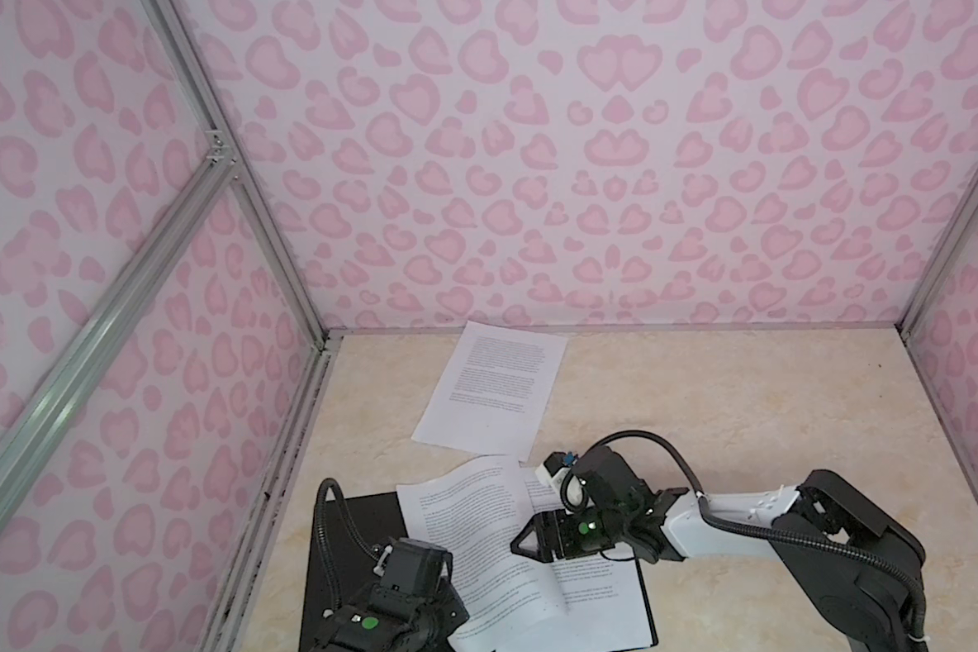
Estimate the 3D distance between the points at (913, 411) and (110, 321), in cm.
120.4
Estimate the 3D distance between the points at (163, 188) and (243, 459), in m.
0.437
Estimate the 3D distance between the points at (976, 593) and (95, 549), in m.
1.159
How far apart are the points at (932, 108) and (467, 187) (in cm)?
73.4
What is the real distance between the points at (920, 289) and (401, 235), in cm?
98.6
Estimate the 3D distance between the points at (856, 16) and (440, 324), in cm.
87.0
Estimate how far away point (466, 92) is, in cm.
92.1
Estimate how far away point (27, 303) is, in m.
0.640
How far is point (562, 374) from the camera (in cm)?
115.8
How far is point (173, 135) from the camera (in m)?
0.863
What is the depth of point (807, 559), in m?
0.523
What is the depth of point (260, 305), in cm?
108.7
